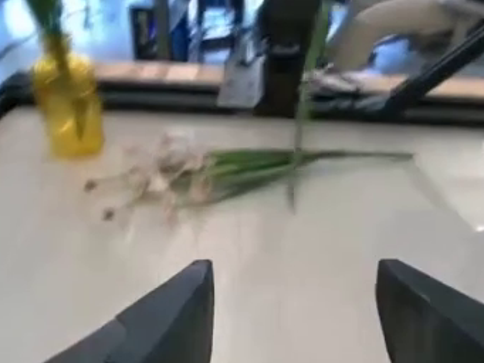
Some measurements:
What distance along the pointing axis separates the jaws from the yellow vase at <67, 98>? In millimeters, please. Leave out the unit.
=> 392
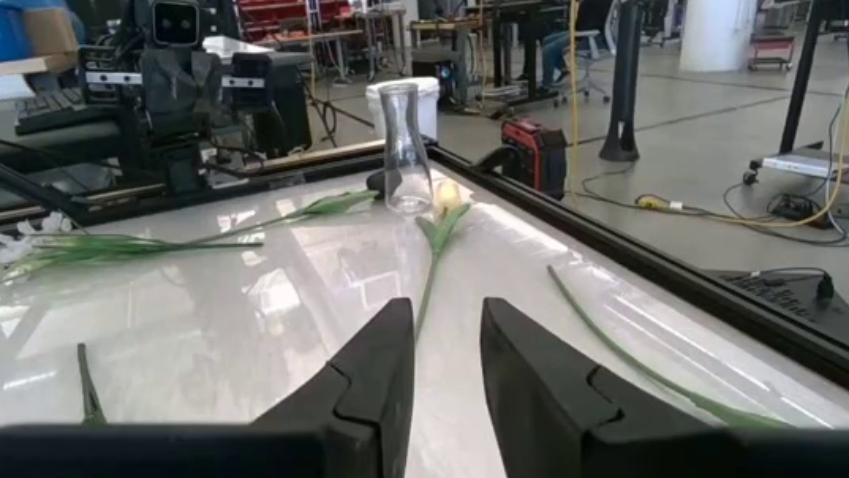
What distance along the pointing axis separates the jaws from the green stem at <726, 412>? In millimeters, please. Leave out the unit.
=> 127
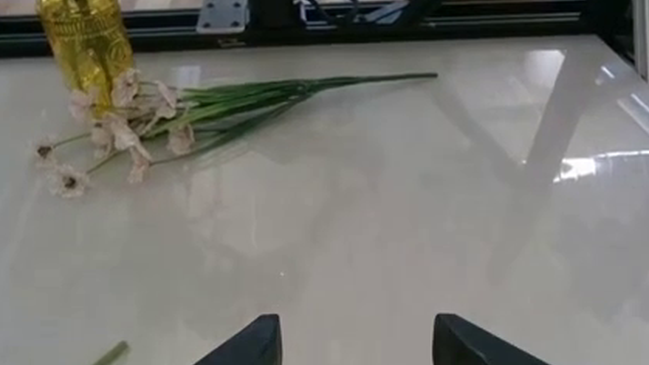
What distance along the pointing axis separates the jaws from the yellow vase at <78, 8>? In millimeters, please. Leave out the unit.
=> 323
